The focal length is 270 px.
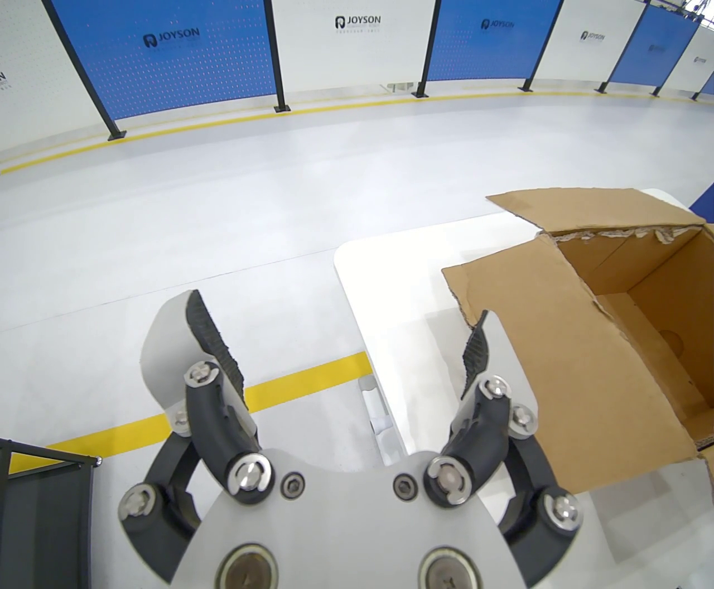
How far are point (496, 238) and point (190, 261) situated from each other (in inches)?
53.45

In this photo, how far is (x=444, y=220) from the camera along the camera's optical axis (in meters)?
1.58

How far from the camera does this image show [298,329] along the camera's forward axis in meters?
1.14

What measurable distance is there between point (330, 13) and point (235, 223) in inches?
76.83

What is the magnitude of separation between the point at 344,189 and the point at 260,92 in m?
1.41

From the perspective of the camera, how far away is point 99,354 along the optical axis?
3.389 feet

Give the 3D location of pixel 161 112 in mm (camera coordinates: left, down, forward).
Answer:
(1534, -1552, 2097)

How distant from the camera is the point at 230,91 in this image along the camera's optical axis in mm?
2152

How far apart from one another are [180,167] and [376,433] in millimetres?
2082

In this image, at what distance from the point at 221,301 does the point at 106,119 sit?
213.6cm

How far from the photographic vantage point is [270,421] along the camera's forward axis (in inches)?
36.40

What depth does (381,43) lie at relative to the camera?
2225mm

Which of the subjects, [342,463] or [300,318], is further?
[300,318]

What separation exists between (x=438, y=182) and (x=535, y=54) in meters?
2.57

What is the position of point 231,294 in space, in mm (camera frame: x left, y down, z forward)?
(529, -27, 1229)

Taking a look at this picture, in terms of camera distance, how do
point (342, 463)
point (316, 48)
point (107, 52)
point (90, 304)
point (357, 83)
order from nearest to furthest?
point (342, 463) < point (90, 304) < point (107, 52) < point (316, 48) < point (357, 83)

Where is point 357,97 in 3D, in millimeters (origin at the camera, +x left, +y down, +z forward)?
(-110, -1958, 2522)

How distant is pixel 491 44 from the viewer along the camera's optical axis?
2.48 meters

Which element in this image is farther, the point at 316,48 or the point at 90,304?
the point at 316,48

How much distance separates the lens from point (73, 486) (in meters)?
0.75

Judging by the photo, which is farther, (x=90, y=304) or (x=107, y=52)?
(x=107, y=52)

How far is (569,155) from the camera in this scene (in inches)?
84.00

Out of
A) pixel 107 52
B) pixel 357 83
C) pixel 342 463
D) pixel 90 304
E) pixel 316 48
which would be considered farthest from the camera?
pixel 357 83
